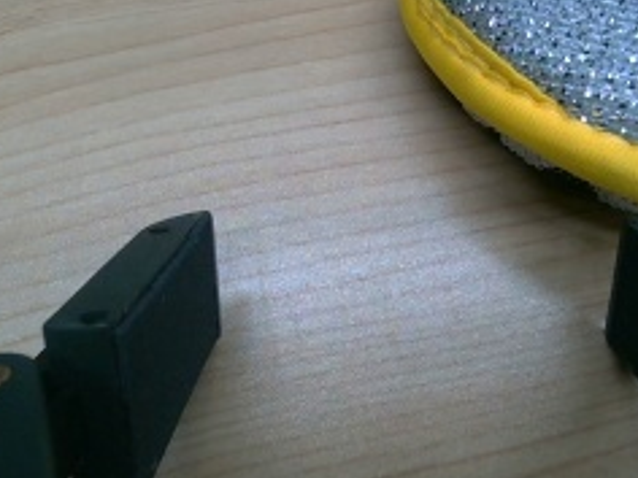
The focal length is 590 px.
[INFO] the spot at 209,455 distance to camera: 4 in
[INFO] the spot at 631,168/the spot at 117,87 closer to camera: the spot at 631,168
[INFO] camera depth of the spot at 620,355: 4 in
[INFO] the spot at 293,263 vs the spot at 636,244 closest: the spot at 636,244
[INFO] the spot at 631,36 depth: 4 in
